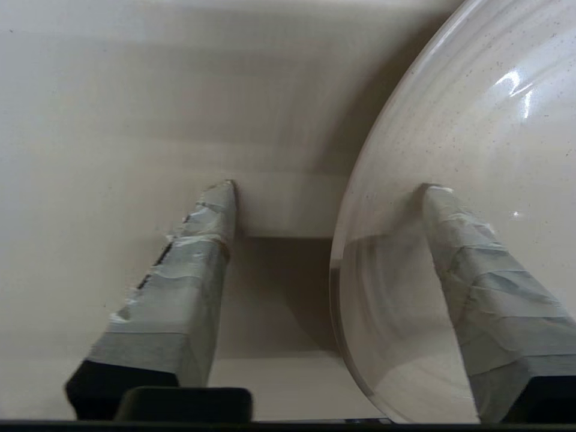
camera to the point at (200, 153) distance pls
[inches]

4.9 inches

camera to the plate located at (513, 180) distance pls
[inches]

5.5 inches

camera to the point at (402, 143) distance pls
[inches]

5.1 inches

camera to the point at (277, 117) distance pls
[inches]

4.8 inches

